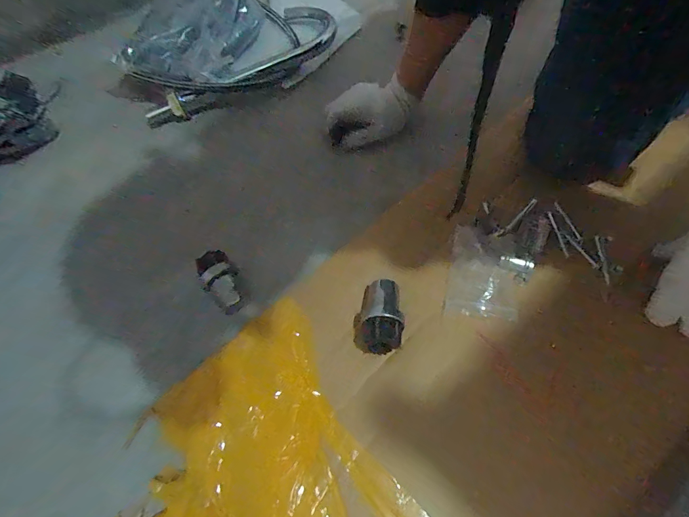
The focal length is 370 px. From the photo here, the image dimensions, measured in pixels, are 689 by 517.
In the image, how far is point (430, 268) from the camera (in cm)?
39.2

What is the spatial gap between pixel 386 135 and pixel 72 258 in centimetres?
44.6

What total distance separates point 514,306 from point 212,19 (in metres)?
0.579

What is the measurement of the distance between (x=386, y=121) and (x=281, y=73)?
204mm

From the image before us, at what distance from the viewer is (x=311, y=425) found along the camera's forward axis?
1.047 feet

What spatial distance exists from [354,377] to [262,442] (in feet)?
0.317

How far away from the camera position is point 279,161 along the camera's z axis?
0.571 m

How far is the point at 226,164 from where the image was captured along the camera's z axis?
553 millimetres

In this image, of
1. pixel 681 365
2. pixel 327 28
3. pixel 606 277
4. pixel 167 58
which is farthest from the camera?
pixel 327 28

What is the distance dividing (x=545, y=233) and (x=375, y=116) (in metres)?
0.256

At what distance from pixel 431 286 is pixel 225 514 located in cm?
27.1

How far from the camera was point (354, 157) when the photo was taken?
49.3 cm

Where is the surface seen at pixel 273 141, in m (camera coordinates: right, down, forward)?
(-0.110, -0.181, 0.566)

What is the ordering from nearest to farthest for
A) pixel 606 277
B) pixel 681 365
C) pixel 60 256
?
pixel 681 365, pixel 606 277, pixel 60 256

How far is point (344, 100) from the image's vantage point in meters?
0.499

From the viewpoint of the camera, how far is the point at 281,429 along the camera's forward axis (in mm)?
316

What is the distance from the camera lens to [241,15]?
0.594m

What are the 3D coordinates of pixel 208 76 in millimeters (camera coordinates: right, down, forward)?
(-198, -265, 532)

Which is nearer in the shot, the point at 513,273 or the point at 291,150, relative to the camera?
the point at 513,273

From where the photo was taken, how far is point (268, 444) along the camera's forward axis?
0.310 meters

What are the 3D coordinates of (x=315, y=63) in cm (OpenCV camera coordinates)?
(-4.5, -30.9, 58.1)

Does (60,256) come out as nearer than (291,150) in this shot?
Yes

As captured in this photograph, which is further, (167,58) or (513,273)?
(167,58)
